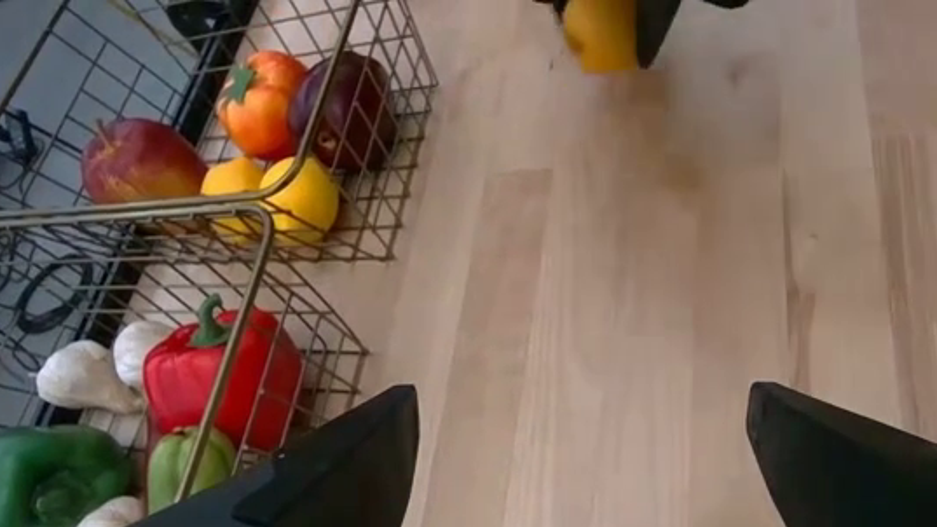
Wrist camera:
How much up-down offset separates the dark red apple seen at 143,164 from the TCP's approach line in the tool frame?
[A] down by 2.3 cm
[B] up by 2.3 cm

B

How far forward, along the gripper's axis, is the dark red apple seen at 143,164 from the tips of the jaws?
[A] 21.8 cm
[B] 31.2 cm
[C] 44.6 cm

B

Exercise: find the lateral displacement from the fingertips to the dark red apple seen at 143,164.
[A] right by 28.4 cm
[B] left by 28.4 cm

B

